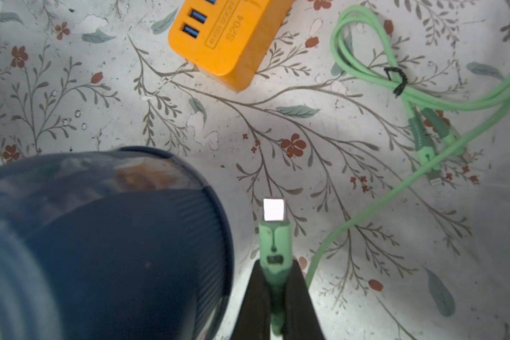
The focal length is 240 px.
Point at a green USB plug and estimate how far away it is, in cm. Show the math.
Pixel: (276, 236)
Endpoints: (260, 267), (291, 266)
Apparent size = √((291 - 260)² + (267 - 266)²) = 31 px
True size ≈ 1.1 cm
Distance = focal length × true size / apparent size = 240 × 1.1 / 31 = 8.5 cm
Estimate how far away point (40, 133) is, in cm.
19.4
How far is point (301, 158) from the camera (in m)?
0.157
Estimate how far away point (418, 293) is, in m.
0.140
